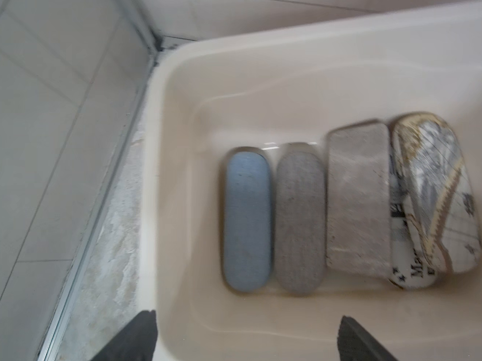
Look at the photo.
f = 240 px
The lateral offset of the cream storage box located at (151, 215) from the gripper fingertips is 6.8 centimetres to the left.
Projected onto the approach axis, the distance from the fingertips to the cream storage box located at (151, 215) comes to 8.0 centimetres.
